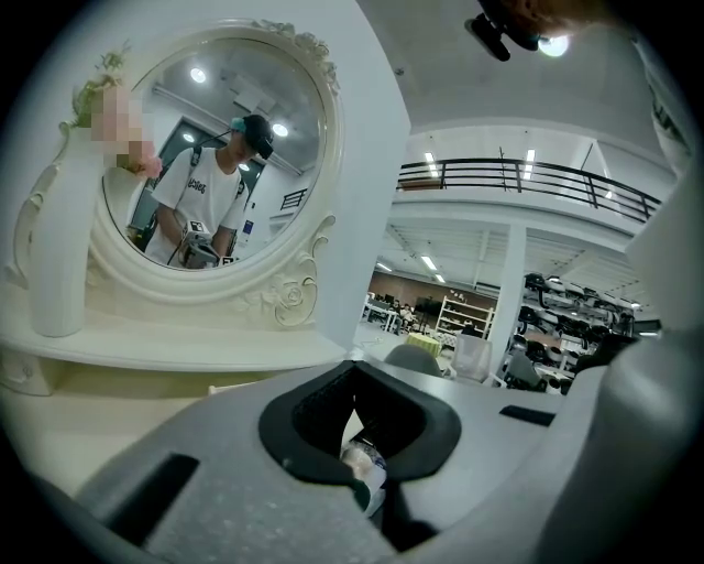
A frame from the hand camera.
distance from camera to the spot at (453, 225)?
2289 millimeters

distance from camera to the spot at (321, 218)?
390 millimeters

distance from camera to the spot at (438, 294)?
5103 millimeters

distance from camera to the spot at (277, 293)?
352 millimeters

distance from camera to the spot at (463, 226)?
2194 millimeters

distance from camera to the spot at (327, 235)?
427 millimeters

